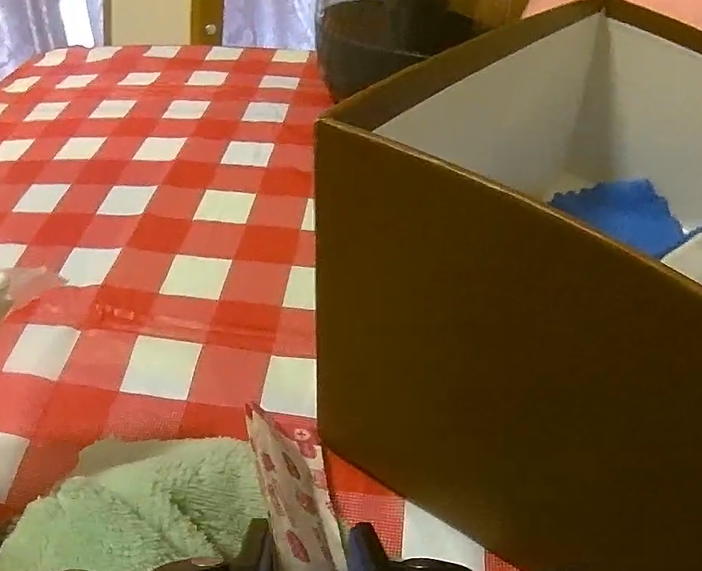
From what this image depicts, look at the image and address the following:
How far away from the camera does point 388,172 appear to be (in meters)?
0.117

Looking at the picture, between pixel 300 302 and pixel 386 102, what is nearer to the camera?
pixel 386 102

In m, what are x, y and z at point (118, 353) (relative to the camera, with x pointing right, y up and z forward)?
(-0.092, -0.025, 0.223)

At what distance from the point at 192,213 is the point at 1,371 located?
0.124 meters

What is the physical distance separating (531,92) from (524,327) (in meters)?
0.146

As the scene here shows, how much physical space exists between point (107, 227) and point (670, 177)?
0.303 m

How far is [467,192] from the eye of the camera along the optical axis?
108 millimetres

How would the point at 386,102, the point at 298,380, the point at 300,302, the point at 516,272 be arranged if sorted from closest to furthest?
the point at 516,272, the point at 386,102, the point at 298,380, the point at 300,302

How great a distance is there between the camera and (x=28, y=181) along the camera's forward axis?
1.033ft

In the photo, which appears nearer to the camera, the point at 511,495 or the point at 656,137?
the point at 511,495

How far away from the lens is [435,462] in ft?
0.530

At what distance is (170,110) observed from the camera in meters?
0.382

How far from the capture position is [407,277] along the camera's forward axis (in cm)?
13.0

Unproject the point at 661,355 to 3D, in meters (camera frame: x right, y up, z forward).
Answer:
(0.056, -0.010, 0.097)

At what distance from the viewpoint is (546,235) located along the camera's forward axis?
4.00 inches

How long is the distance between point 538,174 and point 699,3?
16.4cm

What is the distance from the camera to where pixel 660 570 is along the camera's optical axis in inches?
4.84

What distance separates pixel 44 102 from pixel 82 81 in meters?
0.040

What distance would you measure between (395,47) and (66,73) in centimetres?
27.8

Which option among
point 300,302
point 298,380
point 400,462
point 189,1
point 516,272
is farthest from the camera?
point 189,1

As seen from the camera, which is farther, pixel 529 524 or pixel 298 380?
pixel 298 380

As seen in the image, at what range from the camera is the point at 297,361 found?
0.747 ft

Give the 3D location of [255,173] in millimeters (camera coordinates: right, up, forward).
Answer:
(-51, 63, 325)
